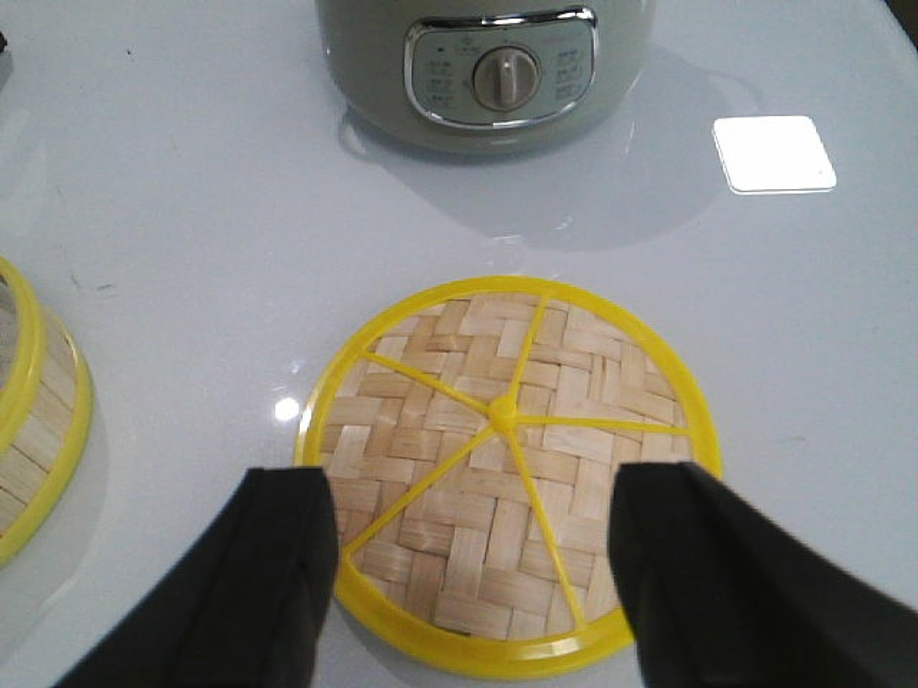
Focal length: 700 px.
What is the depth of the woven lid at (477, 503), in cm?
38.2
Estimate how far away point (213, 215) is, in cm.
49.9
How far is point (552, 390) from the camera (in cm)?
36.7
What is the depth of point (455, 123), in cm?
46.4
